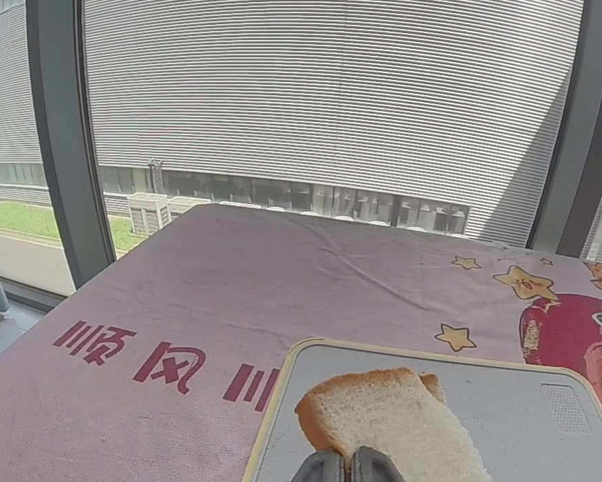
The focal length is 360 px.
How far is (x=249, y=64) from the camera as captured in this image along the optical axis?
0.87 metres

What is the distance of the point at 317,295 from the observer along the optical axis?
0.37 m

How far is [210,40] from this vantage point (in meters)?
0.87

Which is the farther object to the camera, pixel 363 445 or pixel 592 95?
pixel 592 95

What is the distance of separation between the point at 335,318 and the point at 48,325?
278mm

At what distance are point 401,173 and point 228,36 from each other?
558 millimetres

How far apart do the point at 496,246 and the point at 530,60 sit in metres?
0.49

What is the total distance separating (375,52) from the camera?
765 millimetres

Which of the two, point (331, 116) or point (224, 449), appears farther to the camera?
point (331, 116)

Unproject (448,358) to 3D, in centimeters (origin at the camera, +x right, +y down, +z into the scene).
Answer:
(12.4, 9.9, 28.0)

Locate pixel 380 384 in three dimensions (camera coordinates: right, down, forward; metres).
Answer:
(0.023, 0.042, 0.100)

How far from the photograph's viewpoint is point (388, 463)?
0.07 meters

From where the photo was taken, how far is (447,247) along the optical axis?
1.604 ft

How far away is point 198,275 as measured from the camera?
0.40 meters

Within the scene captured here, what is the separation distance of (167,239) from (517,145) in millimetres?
764

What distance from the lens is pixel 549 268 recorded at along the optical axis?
1.455 feet

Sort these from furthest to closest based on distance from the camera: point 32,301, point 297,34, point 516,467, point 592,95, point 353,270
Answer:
point 32,301 > point 297,34 > point 592,95 > point 353,270 > point 516,467

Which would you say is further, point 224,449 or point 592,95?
point 592,95

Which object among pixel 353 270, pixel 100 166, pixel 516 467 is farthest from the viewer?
pixel 100 166

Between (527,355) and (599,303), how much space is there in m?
0.19

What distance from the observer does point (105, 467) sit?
0.610ft

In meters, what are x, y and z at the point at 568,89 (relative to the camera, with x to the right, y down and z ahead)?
(0.618, -0.372, 0.687)

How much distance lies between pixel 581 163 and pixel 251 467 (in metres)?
0.85
